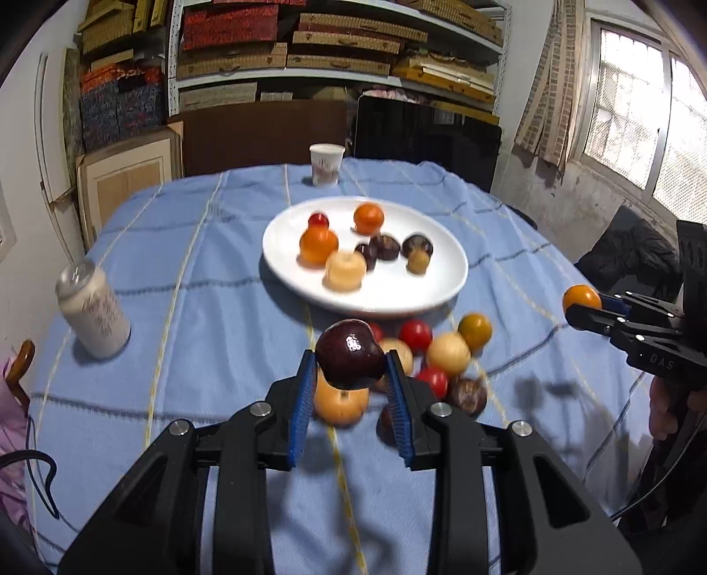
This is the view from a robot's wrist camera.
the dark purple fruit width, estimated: 0.027 m
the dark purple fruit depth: 0.110 m
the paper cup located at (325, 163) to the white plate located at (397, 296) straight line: 0.346 m
